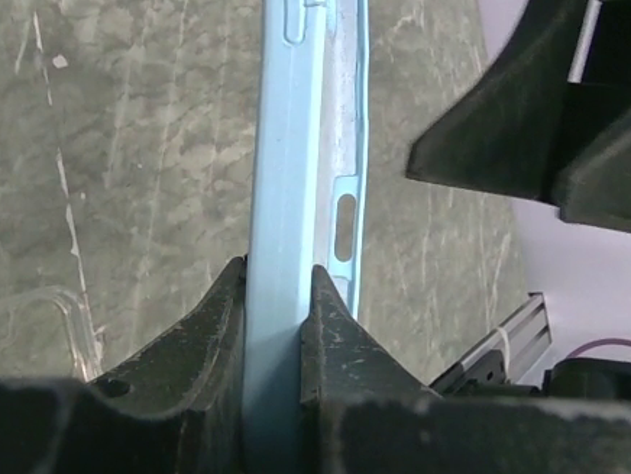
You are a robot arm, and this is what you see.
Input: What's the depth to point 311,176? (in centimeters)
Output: 11.1
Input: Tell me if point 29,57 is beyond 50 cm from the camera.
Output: no
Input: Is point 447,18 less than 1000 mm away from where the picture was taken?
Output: yes
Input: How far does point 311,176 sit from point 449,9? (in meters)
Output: 0.618
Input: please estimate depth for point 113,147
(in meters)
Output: 0.295
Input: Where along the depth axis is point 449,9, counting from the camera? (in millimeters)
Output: 664
